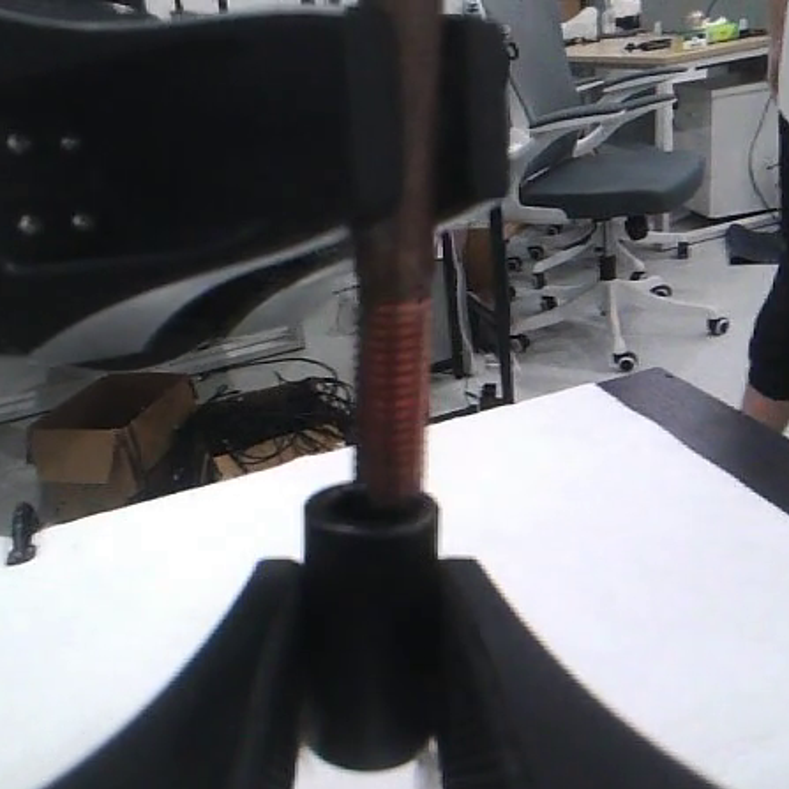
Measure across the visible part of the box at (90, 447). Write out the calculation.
Physical size ≈ 36.1 cm
Opposite edges: (33, 463), (183, 422)
Apparent size = √((183 − 33)² + (463 − 422)²) = 156 px
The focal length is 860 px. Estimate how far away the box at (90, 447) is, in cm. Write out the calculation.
Distance from the camera = focal length × physical size / apparent size = 860 × 36.1 / 156 = 199.0 cm
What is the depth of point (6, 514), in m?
2.234
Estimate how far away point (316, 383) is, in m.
2.260
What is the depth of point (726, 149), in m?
3.409
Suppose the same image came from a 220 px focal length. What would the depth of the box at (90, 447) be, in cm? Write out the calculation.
Distance from the camera = focal length × physical size / apparent size = 220 × 36.1 / 156 = 50.9 cm
